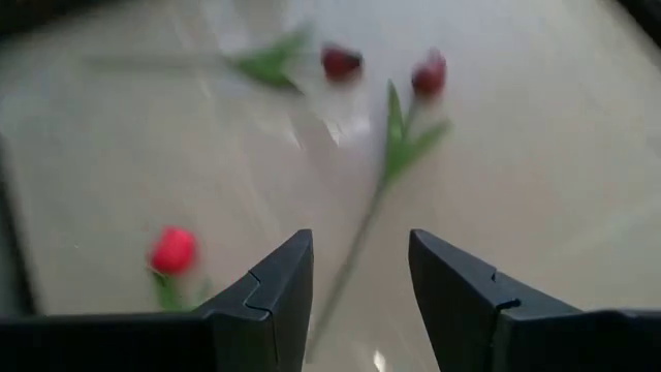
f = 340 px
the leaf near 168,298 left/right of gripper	Left.
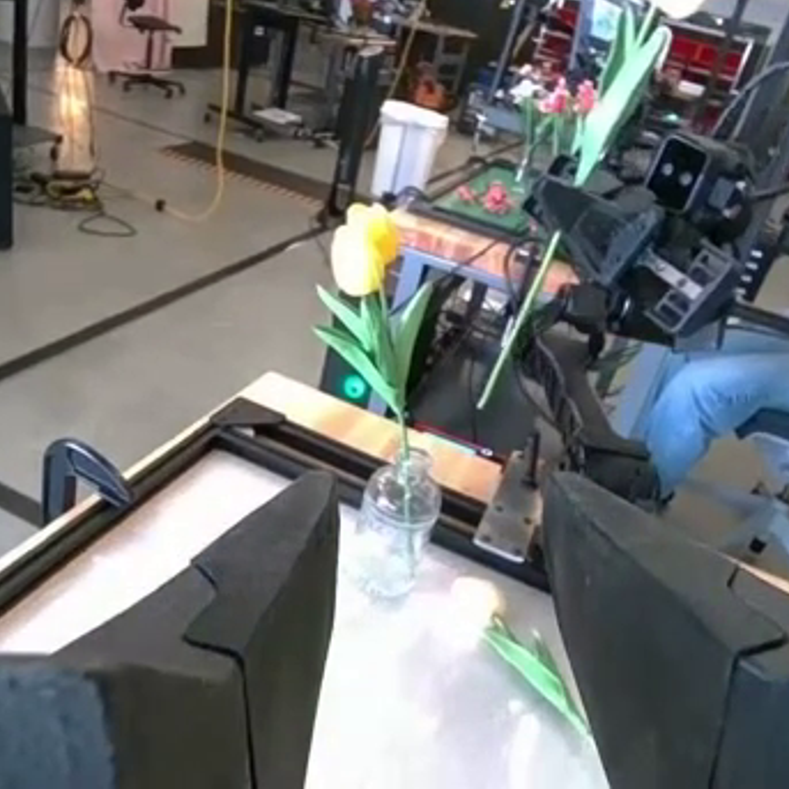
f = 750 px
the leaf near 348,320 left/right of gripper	Left.
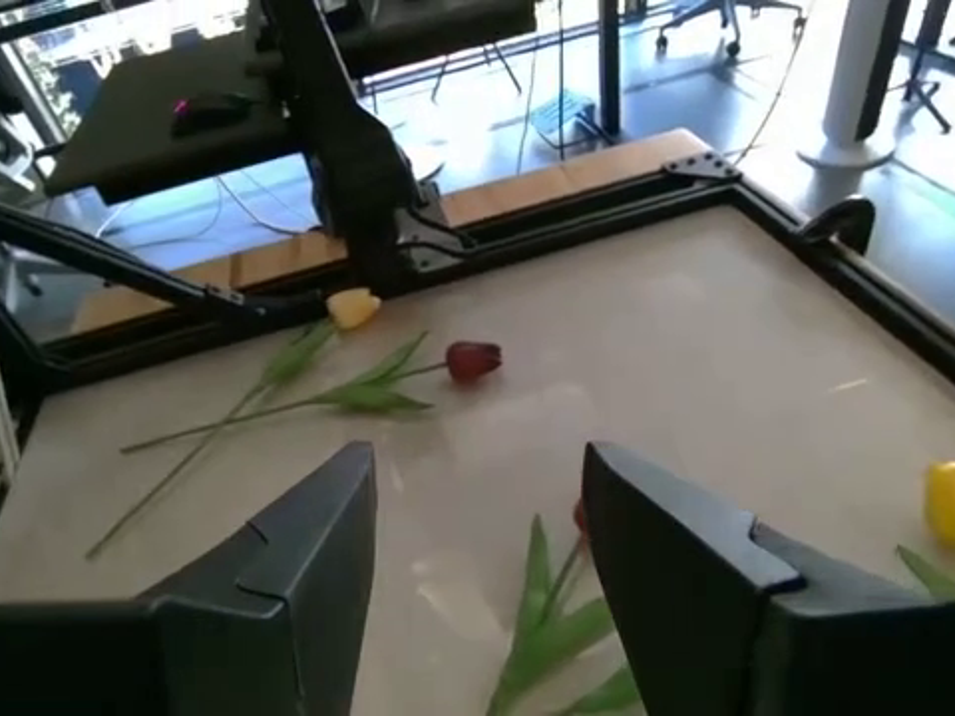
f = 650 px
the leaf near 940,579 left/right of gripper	Right.
